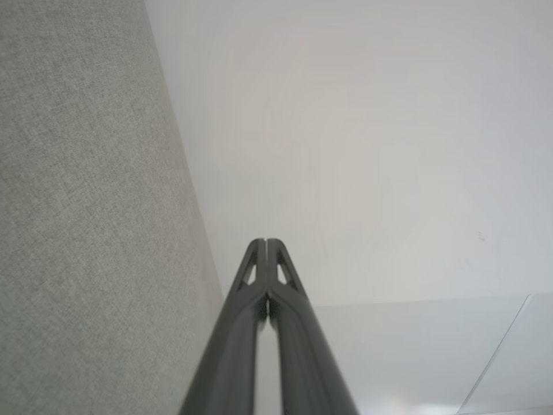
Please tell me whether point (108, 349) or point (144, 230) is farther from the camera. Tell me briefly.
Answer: Probably point (144, 230).
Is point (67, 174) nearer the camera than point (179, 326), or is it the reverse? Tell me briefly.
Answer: Point (67, 174) is closest.
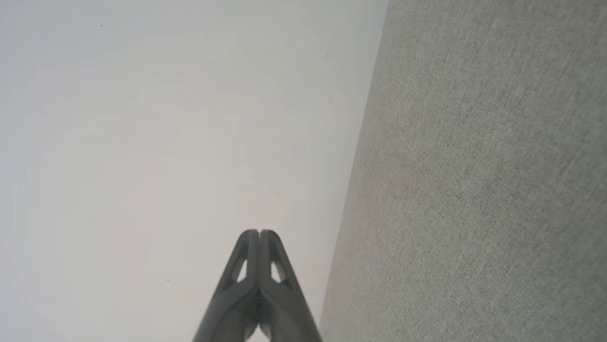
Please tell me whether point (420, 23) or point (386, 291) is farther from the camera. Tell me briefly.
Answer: Probably point (386, 291).
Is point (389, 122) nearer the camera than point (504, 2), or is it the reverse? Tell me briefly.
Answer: Point (504, 2) is closest.
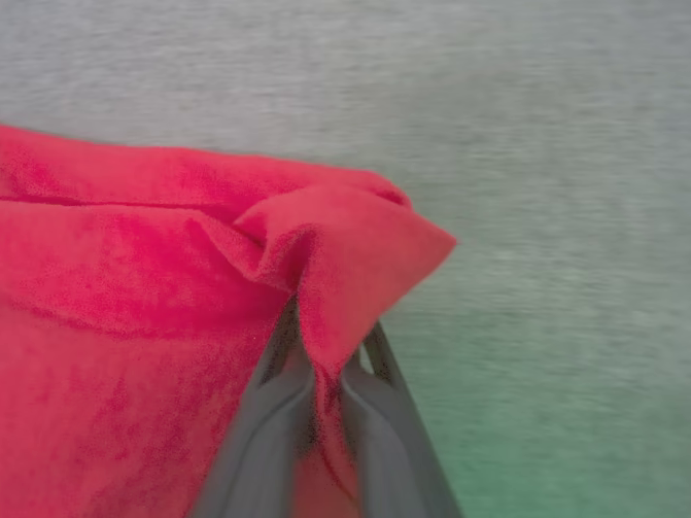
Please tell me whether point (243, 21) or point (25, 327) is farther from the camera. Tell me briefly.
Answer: Probably point (243, 21).
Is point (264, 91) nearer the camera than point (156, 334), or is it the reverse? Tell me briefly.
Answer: Point (156, 334) is closest.
